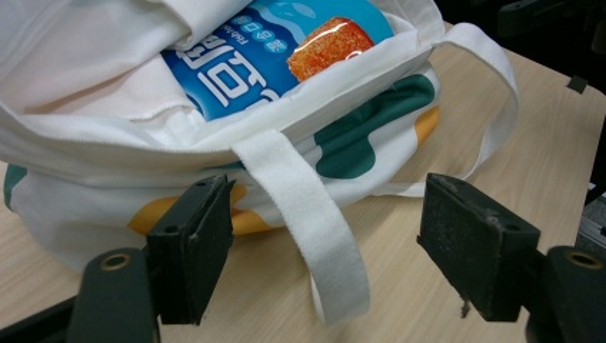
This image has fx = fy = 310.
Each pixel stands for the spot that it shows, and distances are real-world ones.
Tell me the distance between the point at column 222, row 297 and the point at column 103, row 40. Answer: That's roughly 17.6cm.
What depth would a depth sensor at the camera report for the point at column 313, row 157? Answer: That's 19.7cm.
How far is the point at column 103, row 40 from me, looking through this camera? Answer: Roughly 19.2cm from the viewpoint.
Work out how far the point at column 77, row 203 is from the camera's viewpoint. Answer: Its depth is about 14.8cm.
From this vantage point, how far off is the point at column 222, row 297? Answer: Looks like 18.8cm.
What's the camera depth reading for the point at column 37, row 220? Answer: Somewhere near 16.0cm.
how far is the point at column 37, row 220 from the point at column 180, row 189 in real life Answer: Best guess: 7.9cm.
